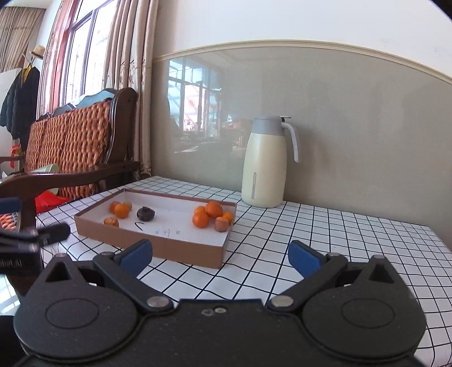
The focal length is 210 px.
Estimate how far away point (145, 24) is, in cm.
74.0
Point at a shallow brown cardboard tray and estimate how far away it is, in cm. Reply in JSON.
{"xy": [208, 255], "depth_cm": 34.2}
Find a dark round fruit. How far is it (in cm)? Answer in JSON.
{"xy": [145, 213], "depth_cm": 48.7}
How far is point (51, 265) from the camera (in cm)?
6.4
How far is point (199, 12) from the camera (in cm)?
70.0
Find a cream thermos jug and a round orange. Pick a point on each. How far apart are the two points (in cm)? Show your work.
Cream thermos jug: at (265, 155), depth ≈ 59.0 cm
Round orange: at (200, 219), depth ≈ 47.9 cm
Difference across the image ≈ 24.2 cm
Depth difference = 59.0 - 47.9 = 11.1 cm
Total distance = √(difference across the image² + depth difference²) = √(24.2² + 11.1²) = 26.6 cm
